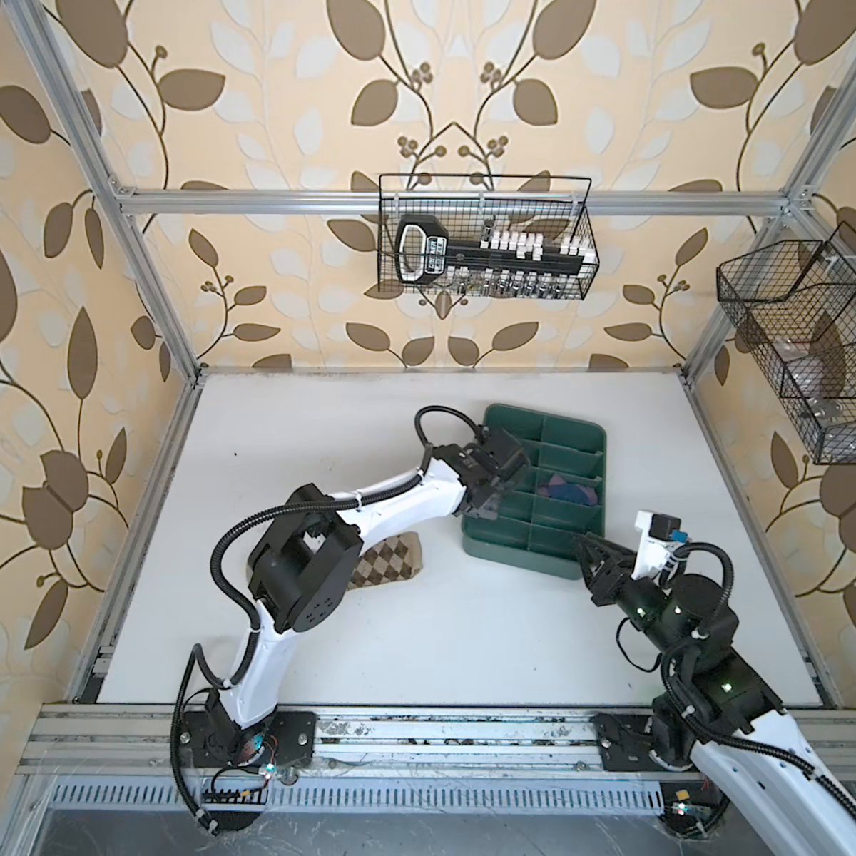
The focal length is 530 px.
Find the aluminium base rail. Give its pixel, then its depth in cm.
(83, 760), 74.0 cm
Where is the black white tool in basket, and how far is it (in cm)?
(500, 262), 84.0 cm
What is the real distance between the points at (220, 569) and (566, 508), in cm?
62.0
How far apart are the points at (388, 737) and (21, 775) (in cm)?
51.3
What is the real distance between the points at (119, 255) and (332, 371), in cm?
48.5
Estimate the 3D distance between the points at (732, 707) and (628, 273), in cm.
78.9
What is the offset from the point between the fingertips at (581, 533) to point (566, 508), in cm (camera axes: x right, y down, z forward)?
1.9, -1.5, 13.8
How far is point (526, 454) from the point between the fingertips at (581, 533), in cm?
15.6
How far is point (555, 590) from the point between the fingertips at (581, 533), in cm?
16.4
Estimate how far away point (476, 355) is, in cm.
123.8
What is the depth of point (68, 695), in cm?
83.8
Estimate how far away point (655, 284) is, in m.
1.08
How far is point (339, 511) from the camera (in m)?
0.54
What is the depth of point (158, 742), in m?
0.76
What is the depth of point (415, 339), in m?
1.19
